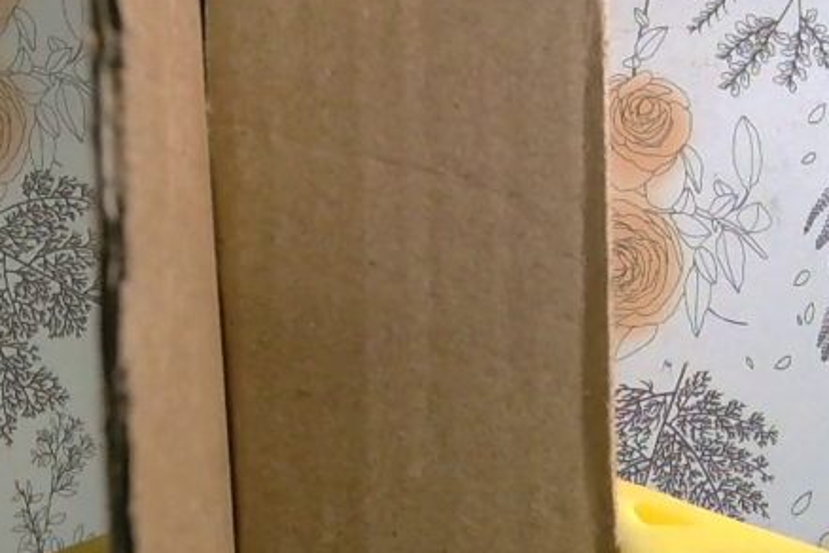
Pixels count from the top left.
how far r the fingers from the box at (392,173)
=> about 4.9 cm
